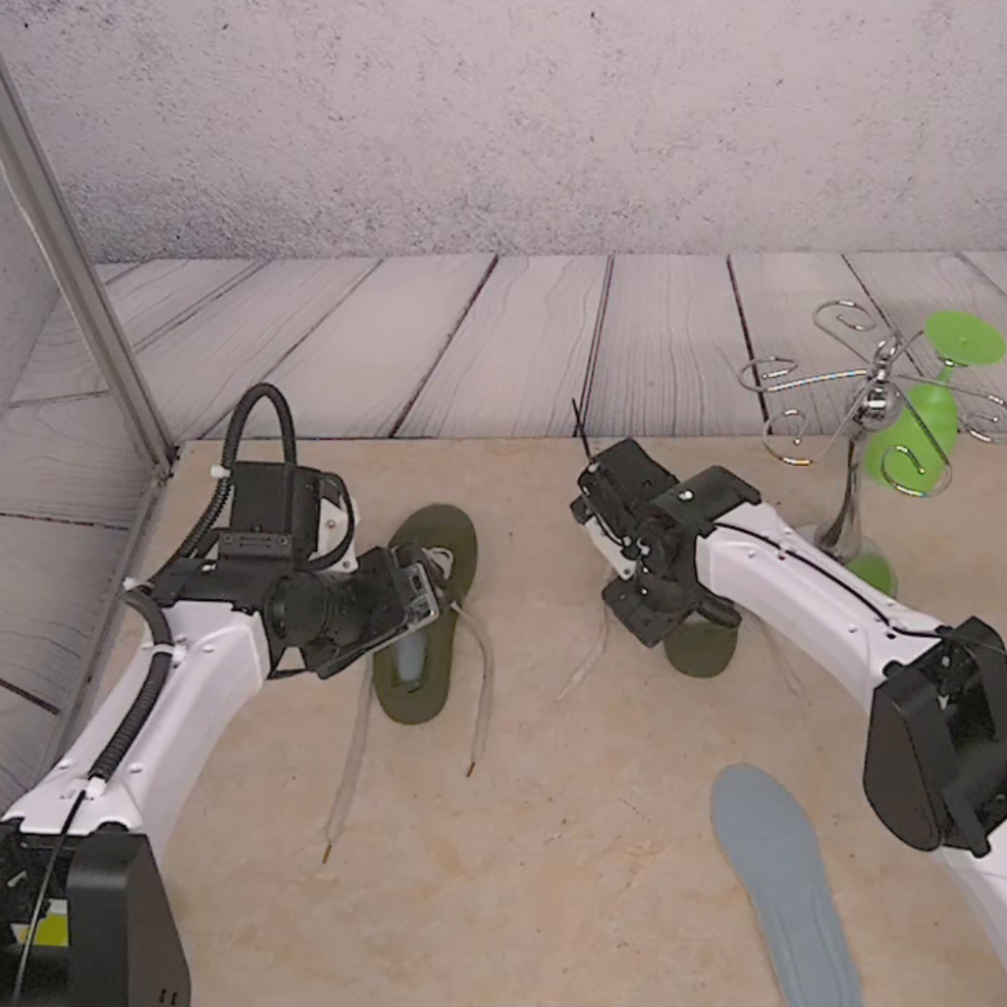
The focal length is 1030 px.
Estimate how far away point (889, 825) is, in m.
0.675
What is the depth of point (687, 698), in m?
1.018
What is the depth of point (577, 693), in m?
1.019
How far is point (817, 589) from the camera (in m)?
0.678
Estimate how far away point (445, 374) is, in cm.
119.6
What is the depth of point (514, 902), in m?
0.889
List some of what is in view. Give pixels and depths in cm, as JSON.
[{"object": "grey insole left one", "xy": [774, 848], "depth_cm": 92.2}, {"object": "chrome metal stand", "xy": [862, 382], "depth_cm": 88.3}]
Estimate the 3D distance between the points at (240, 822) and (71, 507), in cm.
39.7
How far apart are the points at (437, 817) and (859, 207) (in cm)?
72.1
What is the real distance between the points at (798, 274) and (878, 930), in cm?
65.2
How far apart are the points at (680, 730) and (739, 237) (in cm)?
50.5
